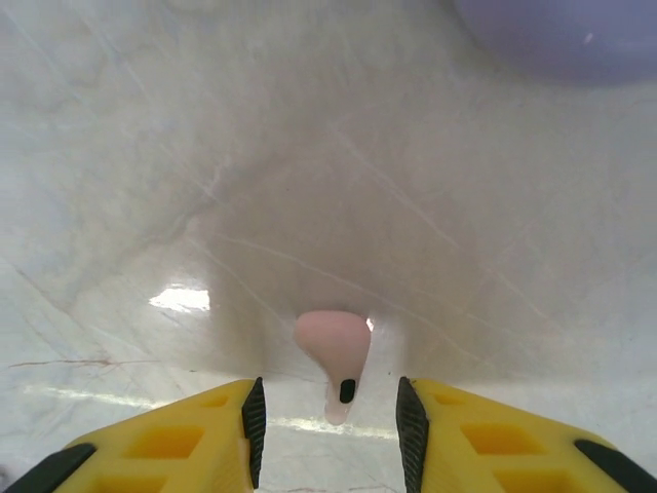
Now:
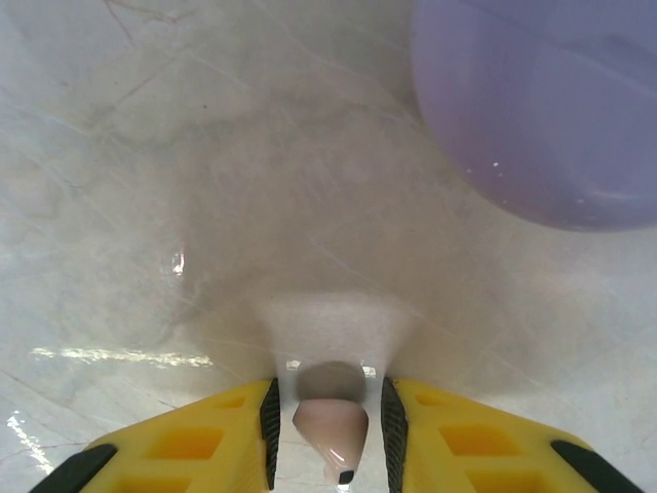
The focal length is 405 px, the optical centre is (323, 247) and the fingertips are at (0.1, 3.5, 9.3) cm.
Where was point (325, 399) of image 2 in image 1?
[328, 312]
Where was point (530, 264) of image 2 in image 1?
[536, 169]
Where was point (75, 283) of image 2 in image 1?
[100, 161]
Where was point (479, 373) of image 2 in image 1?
[485, 298]
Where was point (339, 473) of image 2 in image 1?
[339, 384]
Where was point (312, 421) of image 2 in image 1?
[314, 336]
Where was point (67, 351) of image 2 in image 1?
[78, 242]
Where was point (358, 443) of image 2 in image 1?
[361, 357]
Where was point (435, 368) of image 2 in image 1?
[441, 288]
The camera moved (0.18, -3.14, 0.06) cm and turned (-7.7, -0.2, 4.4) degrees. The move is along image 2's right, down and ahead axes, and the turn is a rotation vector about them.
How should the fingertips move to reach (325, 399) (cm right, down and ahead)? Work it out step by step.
Same point in image 1: (328, 312)
Lens distortion: small
With the camera's turn undone = (328, 312) rotated by (7.7, 0.2, -4.4) degrees = (332, 256)
Disparity in y = 256 - 399 = -143 px
Pixels from centre = 256 - 247 = 9 px
Depth = (focal length × move down - pixels from centre × move ahead) / disparity = (405 × (-3.14) - 9 × 0.06) / (-143) = (-1271.7 - 0.54) / (-143) = -1272.24 / (-143) = 8.9 cm
Right of the camera = (x - centre x) × depth / focal length = (325 - 323) × 8.9 / 405 = 0.0 cm
Down from the camera = (y - centre y) × depth / focal length = (399 - 247) × 8.9 / 405 = 3.3 cm
Offset = (right, down, depth) - fingertips = (0.0, 3.3, 8.9) - (0.1, 3.5, 9.3) = (-0.1, -0.2, -0.4) cm
Would closing now pinch that exact spot? yes
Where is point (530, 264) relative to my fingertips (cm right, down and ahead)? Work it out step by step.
Same point in image 1: (536, 169)
Lens distortion: small
With the camera's turn undone = (536, 169) rotated by (7.7, 0.2, -4.4) degrees = (537, 93)
Disparity in y = 93 - 264 = -171 px
Pixels from centre = 93 - 247 = -154 px
Depth = (focal length × move down - pixels from centre × move ahead) / disparity = (405 × (-3.14) - (-154) × 0.06) / (-171) = (-1271.7 - (-9.24)) / (-171) = -1262.46 / (-171) = 7.4 cm
Right of the camera = (x - centre x) × depth / focal length = (530 - 323) × 7.4 / 405 = 3.8 cm
Down from the camera = (y - centre y) × depth / focal length = (264 - 247) × 7.4 / 405 = 0.3 cm
Offset = (right, down, depth) - fingertips = (3.8, 0.3, 7.4) - (0.1, 3.5, 9.3) = (3.7, -3.2, -1.9) cm
Would closing now pinch that exact spot? no
